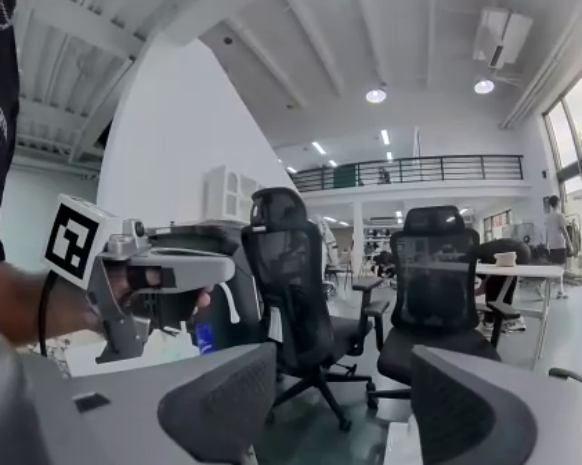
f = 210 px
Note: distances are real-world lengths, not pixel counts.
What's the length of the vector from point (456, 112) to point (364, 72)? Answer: Somewhere around 3.04 m.
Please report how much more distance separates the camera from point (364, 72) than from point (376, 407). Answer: Roughly 4.14 m.
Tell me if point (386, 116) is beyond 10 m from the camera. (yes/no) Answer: No.
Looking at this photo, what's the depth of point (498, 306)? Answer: About 0.57 m from the camera.
